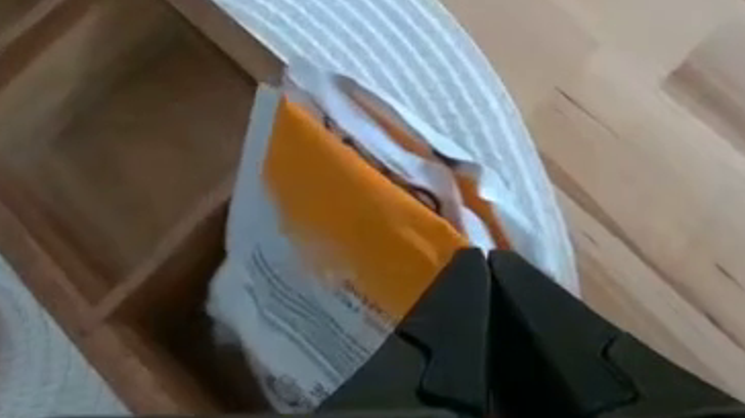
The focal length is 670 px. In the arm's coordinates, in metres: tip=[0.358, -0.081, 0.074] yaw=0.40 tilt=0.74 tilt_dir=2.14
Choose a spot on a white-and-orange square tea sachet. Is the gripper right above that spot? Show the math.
White-and-orange square tea sachet: at (328, 253)
Going straight down, the gripper lands at: (513, 334)
Offset right in the picture ≈ -0.034 m
Offset up in the picture ≈ 0.008 m
Picture right, in the arm's axes = (cos(yaw), sin(yaw)) = (cos(0.40), sin(0.40)) = (0.921, 0.389)
Picture up, in the arm's axes = (-sin(yaw), cos(yaw)) = (-0.389, 0.921)
Move = offset right · picture right + offset up · picture up = -0.034 · (0.921, 0.389) + 0.008 · (-0.389, 0.921) = (-0.034, -0.006) m
New position = tip + move = (0.358, -0.081) + (-0.034, -0.006) = (0.324, -0.087) m
Length of the move = √((-0.034)² + (-0.006)²) = 0.035 m
Lined up (within 0.02 m)? 0.035 ≥ 0.02, so no
